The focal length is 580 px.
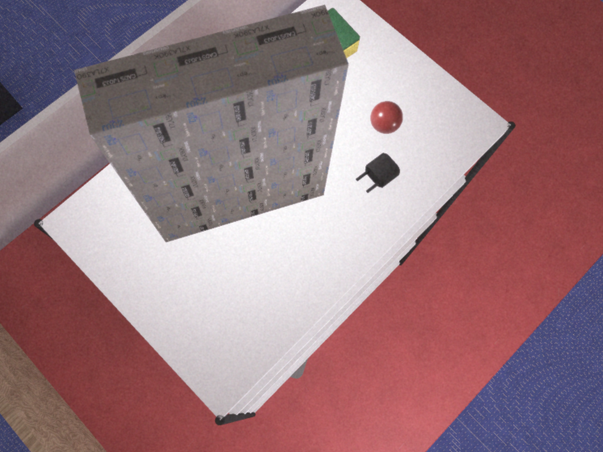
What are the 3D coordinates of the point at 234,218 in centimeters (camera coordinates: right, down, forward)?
(-7.7, -0.9, 67.2)

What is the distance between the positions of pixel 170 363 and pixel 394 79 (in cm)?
44.5

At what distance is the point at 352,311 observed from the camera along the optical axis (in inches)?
54.00

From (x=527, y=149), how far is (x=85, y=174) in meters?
1.158

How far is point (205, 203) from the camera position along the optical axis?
1.971ft

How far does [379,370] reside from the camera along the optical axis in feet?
4.425

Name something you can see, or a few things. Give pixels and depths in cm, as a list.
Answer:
- ball (386,117): 69.0 cm
- box (221,120): 45.1 cm
- plug (381,171): 68.3 cm

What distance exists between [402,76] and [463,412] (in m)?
1.799

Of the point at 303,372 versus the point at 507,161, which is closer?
the point at 303,372

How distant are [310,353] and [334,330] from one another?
77 mm

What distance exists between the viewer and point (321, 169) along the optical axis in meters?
0.614

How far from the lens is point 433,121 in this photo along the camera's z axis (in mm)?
733

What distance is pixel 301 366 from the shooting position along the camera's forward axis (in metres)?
1.345

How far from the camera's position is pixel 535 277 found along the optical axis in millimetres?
1428

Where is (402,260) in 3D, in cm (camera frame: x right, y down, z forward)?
(23.9, 8.2, 138.3)

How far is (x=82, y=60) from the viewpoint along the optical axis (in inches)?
103.93

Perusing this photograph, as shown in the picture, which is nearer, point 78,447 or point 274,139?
point 274,139

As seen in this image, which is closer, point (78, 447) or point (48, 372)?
point (78, 447)
